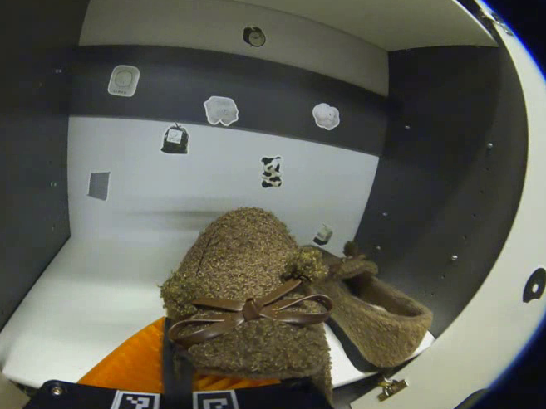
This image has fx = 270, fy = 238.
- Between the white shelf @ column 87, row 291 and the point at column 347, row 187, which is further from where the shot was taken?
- The farther one is the point at column 347, row 187.
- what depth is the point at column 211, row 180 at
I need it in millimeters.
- The depth is 349 mm.
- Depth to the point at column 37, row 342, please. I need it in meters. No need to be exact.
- Maybe 0.12 m.
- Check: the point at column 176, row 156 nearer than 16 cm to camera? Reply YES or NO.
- NO
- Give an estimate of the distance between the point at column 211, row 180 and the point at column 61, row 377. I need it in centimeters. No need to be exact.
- Approximately 31 cm.
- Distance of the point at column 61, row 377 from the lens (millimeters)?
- That's 107 mm.
